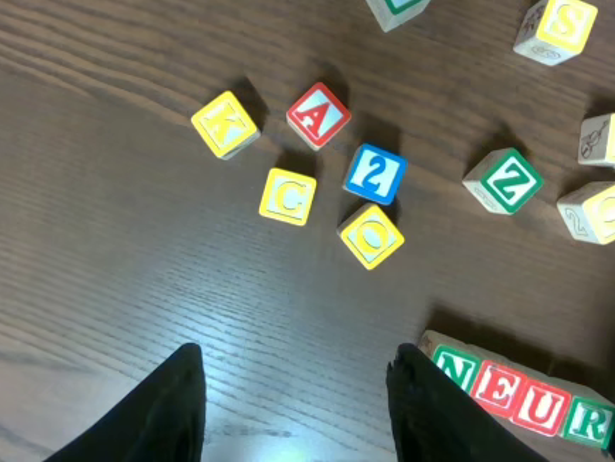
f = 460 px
[request] If the left and right halves of the photo were swapped, would the green-edged cube at column 502, row 180 end up in the right half?
[reply] No.
[request] If this photo were mirrored side-to-side, on which side of centre would the green-edged cube at column 502, row 180 be: right or left?
[reply] Left.
